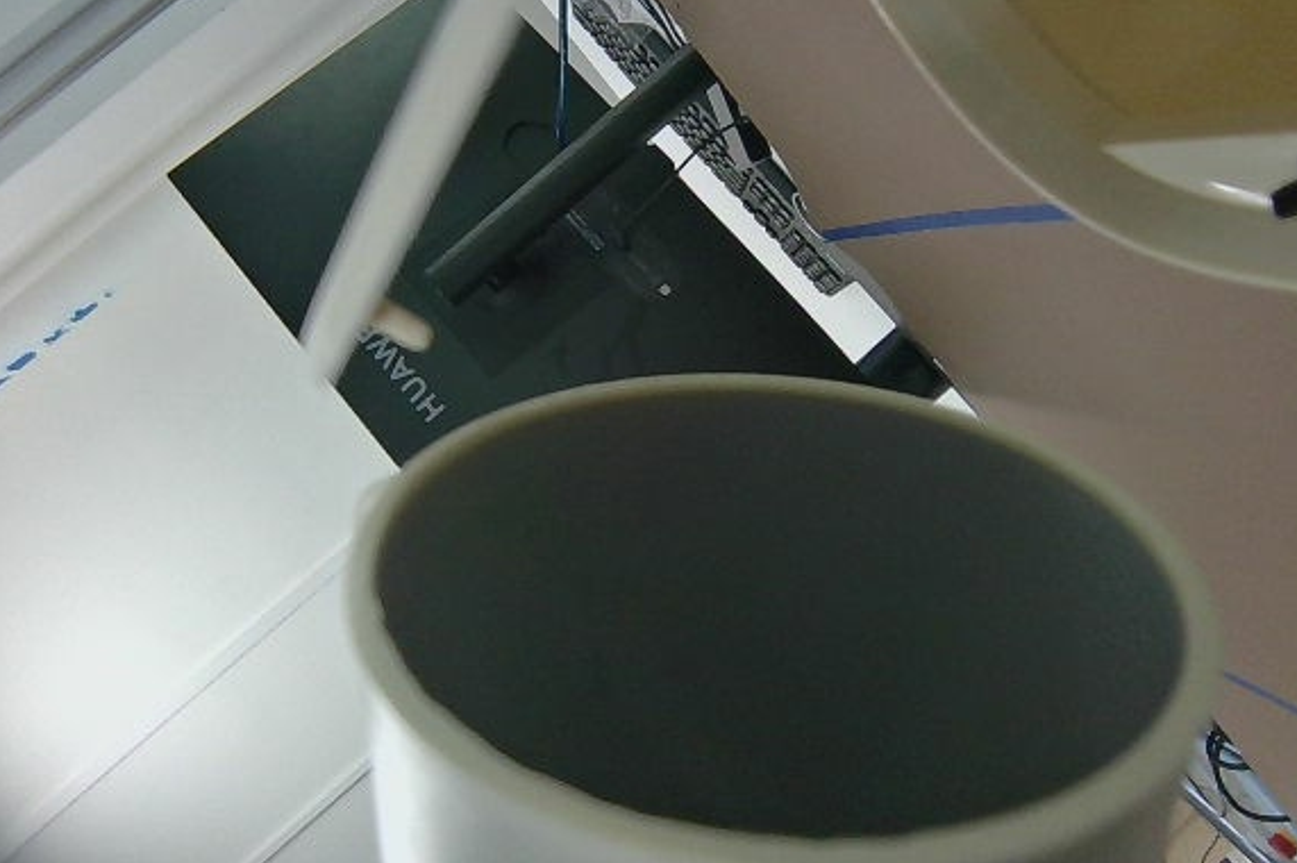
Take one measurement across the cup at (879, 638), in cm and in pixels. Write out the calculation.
True size ≈ 8.6 cm
Edges: (353, 638), (1214, 638)
Size in the image = 1214 - 353 = 861 px
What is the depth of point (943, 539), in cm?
13.7
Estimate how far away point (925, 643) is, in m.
0.141
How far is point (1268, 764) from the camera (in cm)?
77.8
